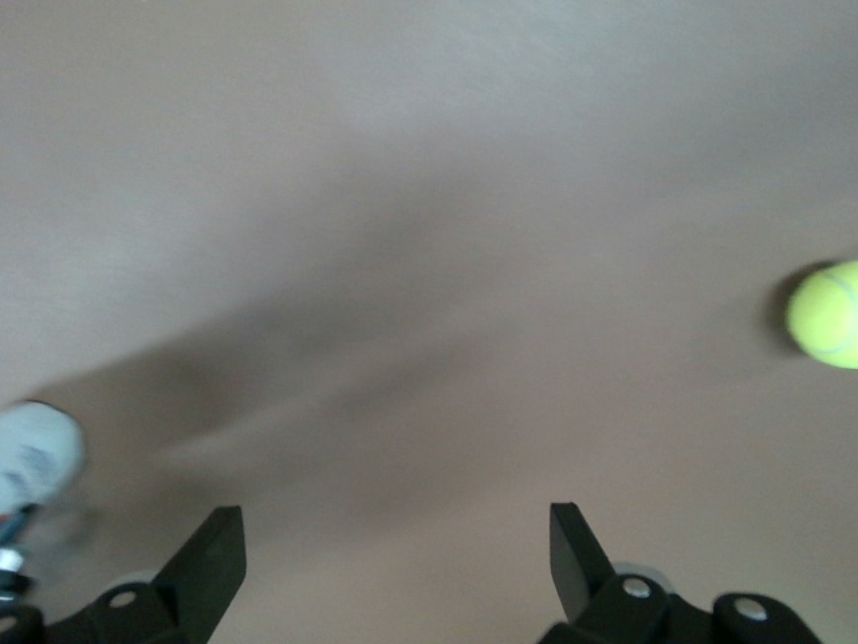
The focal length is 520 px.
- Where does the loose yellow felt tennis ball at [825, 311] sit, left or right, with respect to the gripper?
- right
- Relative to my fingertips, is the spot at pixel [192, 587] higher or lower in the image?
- lower
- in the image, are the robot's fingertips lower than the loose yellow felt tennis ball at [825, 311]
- yes
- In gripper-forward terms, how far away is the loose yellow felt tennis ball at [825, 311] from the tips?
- 0.150 m
